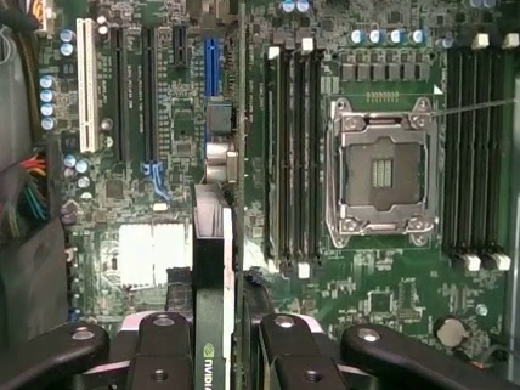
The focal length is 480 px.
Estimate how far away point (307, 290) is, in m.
0.33
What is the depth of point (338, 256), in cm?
33.1
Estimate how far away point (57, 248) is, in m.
0.29
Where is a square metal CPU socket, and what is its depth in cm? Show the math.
Position in the image: (382, 153)
Opposite edges: (382, 112), (382, 235)
Size in the image = 235 − 112 = 123 px
Real size ≈ 8.4 cm
Distance from the camera = focal length × real size / size in the image = 480 × 8.4 / 123 = 32.8 cm
